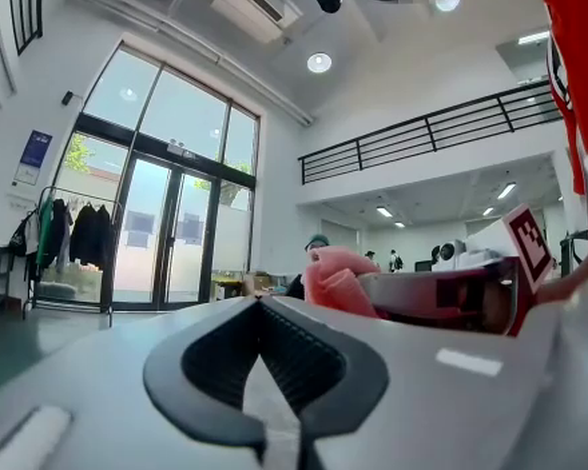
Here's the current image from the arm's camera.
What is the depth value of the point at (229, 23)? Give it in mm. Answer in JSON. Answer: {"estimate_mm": 2603}
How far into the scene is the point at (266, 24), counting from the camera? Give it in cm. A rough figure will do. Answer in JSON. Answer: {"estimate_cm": 236}
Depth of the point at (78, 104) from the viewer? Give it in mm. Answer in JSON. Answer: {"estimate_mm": 1295}
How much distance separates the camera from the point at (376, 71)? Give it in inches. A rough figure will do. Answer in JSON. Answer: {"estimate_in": 146}
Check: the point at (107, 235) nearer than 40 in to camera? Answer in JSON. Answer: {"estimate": false}
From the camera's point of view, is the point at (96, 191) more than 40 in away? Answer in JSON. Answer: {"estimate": true}
